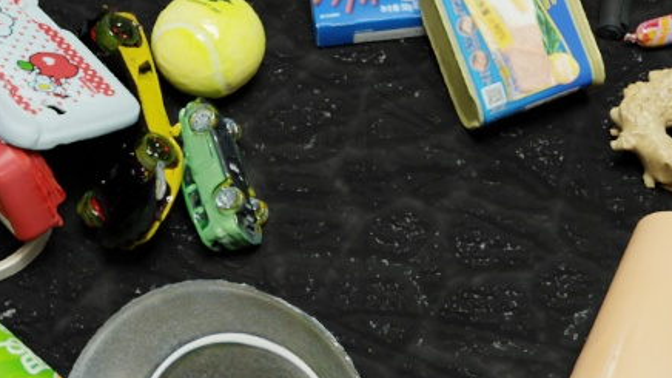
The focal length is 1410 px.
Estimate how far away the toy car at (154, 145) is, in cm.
80.7
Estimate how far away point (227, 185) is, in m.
0.789
